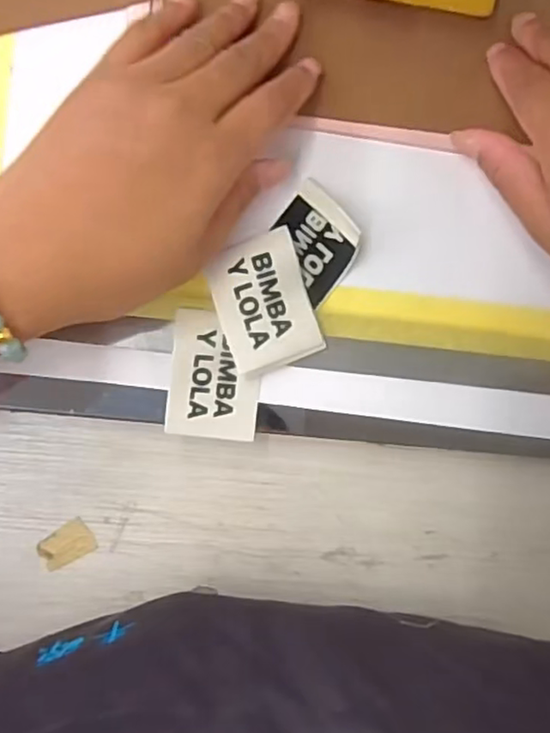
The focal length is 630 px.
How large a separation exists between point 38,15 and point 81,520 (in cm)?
22.9

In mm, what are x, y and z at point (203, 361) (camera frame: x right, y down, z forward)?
(-32, -2, 283)

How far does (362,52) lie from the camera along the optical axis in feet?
0.99

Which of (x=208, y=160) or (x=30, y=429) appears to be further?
(x=30, y=429)

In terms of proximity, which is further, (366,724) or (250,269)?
(250,269)

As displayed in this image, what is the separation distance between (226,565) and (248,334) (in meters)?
0.12

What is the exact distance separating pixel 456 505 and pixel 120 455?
0.558 feet

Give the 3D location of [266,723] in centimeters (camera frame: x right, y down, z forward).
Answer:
(-0.3, 12.2, 21.3)

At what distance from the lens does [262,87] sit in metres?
0.26

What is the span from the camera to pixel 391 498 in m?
0.32

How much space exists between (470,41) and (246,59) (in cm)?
11.4

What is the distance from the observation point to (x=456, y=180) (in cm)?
30.0

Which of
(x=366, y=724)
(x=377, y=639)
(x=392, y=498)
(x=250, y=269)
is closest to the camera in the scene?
(x=366, y=724)

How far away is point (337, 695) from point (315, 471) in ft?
0.36

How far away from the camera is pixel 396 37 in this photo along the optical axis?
0.30 meters

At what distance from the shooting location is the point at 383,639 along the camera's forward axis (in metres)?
0.25

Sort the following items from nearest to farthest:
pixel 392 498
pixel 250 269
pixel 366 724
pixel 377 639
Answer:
pixel 366 724
pixel 377 639
pixel 250 269
pixel 392 498

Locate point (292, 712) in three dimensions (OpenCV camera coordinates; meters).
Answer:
(0.006, 0.121, 0.218)

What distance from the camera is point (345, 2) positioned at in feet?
0.97

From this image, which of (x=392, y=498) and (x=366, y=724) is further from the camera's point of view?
(x=392, y=498)

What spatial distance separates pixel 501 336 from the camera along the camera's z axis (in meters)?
0.30

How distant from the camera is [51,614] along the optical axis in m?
0.30
